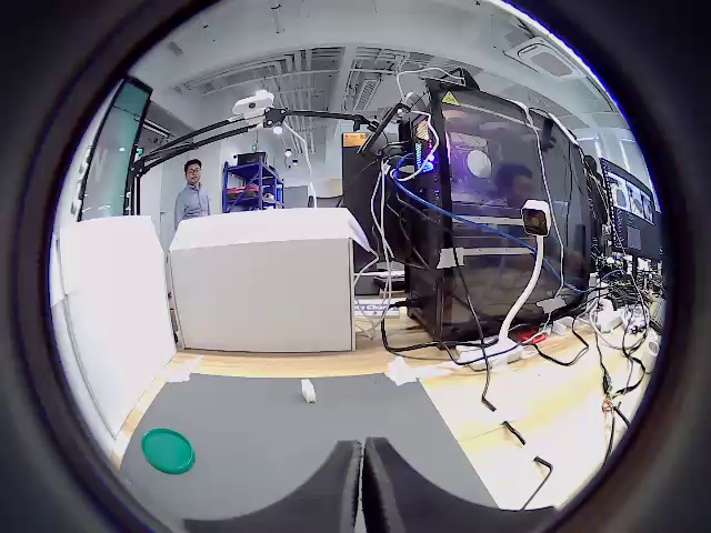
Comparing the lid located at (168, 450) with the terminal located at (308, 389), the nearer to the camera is the lid.
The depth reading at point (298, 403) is 0.365 meters.
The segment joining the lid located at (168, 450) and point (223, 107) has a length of 5.074 meters.
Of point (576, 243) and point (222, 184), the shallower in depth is point (576, 243).
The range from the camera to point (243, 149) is 4.628 meters.
